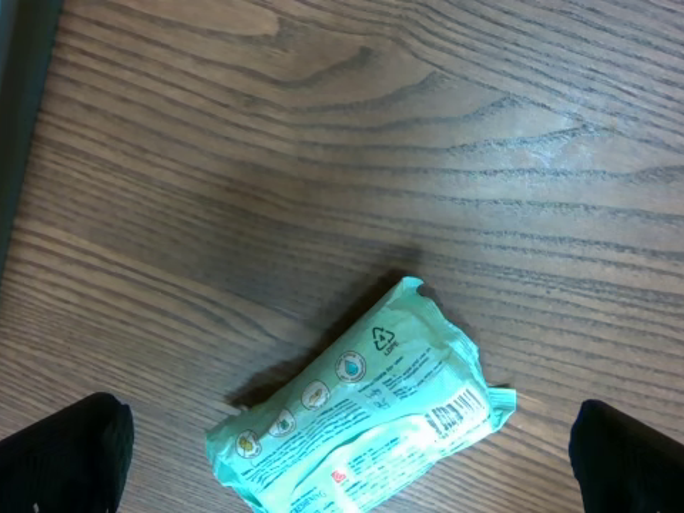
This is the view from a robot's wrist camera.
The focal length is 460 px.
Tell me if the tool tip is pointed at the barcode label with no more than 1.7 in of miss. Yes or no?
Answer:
No.
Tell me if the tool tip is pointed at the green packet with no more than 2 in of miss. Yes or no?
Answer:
No.
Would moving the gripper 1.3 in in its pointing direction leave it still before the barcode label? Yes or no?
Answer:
Yes.
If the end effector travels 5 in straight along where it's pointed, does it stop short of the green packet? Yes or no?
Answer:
No.
